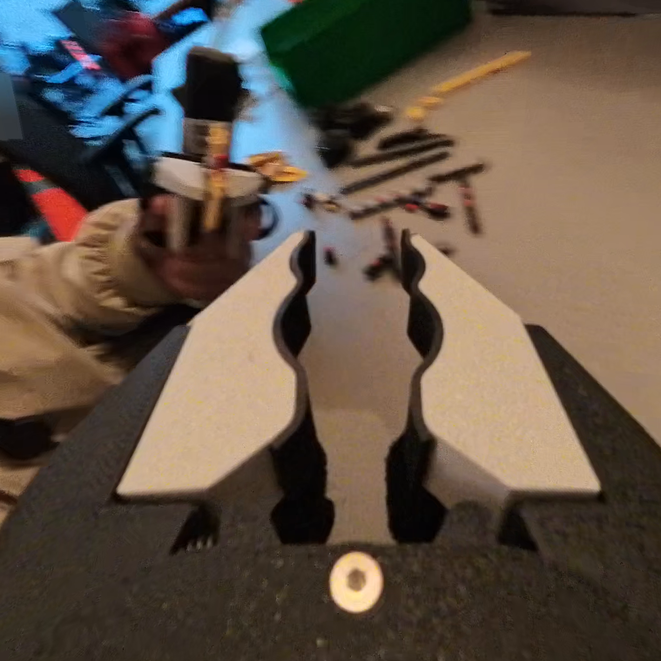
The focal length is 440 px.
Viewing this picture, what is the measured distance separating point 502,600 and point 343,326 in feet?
0.919

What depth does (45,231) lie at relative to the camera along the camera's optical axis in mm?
2842

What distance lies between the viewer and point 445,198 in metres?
0.359

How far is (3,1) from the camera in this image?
14.614 ft

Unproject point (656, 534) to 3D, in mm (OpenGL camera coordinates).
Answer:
(44, -27, -58)

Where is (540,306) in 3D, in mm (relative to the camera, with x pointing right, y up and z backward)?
(130, 16, -257)

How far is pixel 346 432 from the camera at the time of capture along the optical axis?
274 mm

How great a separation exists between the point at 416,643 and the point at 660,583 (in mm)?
32

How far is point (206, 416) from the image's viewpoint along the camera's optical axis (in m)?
0.078

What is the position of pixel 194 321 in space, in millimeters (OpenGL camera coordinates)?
(-29, 3, -99)

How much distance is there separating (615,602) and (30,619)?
6.6cm

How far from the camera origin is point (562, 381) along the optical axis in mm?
79

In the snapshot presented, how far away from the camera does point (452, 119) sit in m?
0.424

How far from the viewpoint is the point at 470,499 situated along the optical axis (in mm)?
69

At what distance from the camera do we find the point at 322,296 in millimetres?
361
